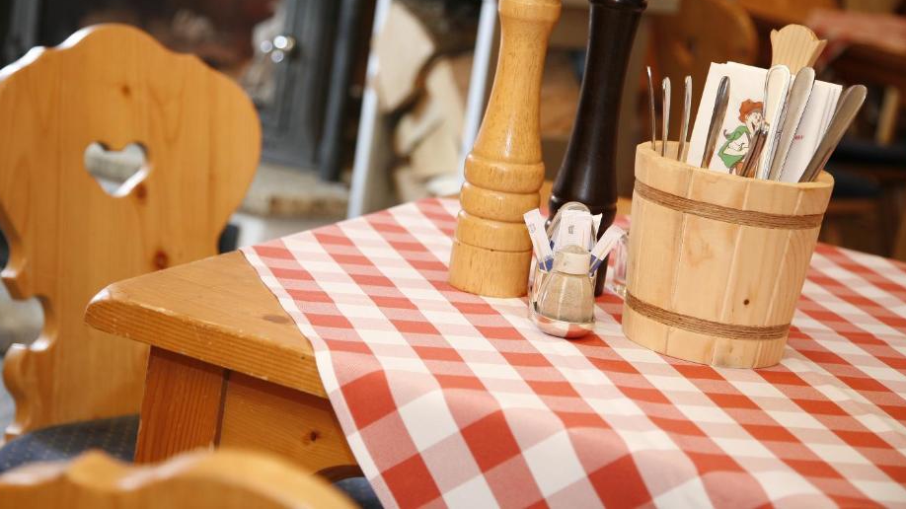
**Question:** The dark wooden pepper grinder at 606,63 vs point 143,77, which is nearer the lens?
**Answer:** Closer: the dark wooden pepper grinder at 606,63

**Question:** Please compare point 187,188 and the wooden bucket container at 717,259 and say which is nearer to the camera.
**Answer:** The wooden bucket container at 717,259 is closest.

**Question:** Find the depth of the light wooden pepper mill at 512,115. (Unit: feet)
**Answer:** Around 5.0 feet.

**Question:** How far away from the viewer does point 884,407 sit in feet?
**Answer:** That's 4.6 feet.

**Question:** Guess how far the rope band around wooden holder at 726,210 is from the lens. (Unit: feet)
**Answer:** The camera is 4.6 feet from the rope band around wooden holder at 726,210.

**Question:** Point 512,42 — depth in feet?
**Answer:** Looks like 4.9 feet.

